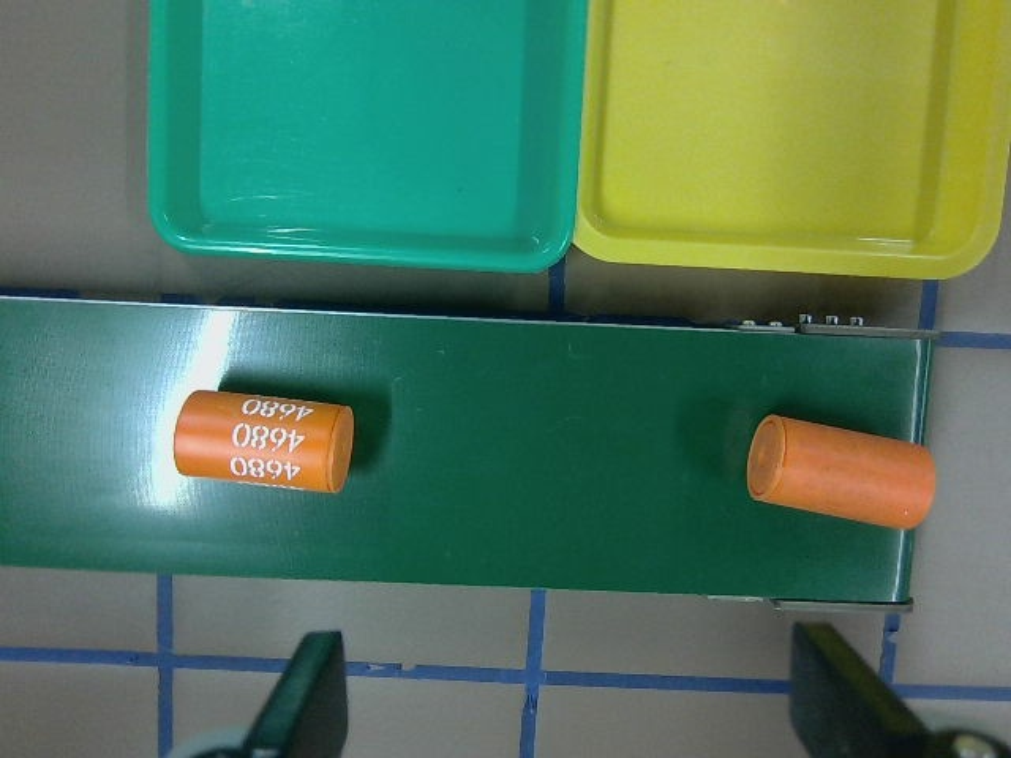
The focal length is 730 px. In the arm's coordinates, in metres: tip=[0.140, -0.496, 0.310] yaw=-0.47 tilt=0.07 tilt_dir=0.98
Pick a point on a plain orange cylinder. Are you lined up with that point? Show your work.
Plain orange cylinder: pixel (809, 466)
Going straight down, the gripper lands at: (528, 464)
Error right in the image ≈ 0.146 m
Error up in the image ≈ 0.000 m
Image right, in the arm's axes = (cos(yaw), sin(yaw)) = (cos(-0.47), sin(-0.47)) = (0.892, -0.453)
Image up, in the arm's axes = (-sin(yaw), cos(yaw)) = (0.453, 0.892)
Move = error right · image right + error up · image up = 0.146 · (0.892, -0.453) + 0.000 · (0.453, 0.892) = (0.130, -0.066) m
New position = tip + move = (0.140, -0.496) + (0.130, -0.066) = (0.270, -0.562) m
Length of the move = √(0.130² + (-0.066)²) = 0.146 m
Lined up (within 0.02 m)? 0.146 ≥ 0.02, so no
